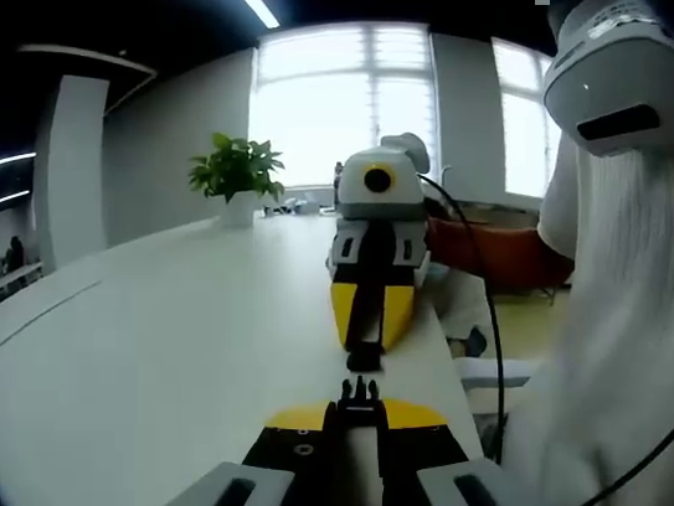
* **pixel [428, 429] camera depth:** 3 in
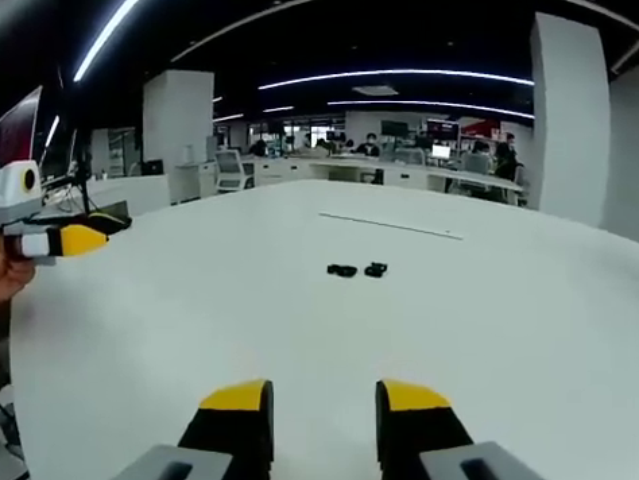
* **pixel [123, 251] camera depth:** 16 in
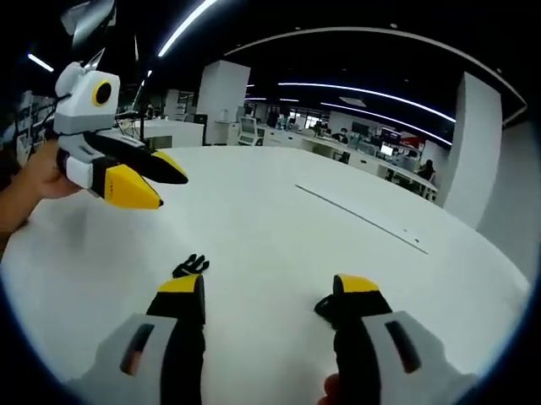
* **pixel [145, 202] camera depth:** 5 in
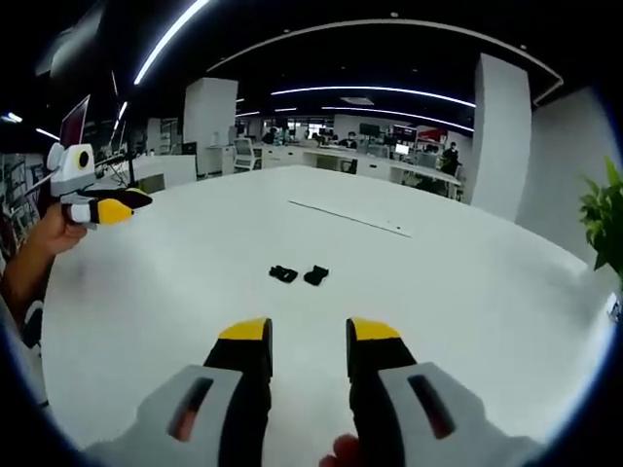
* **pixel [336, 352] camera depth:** 6 in
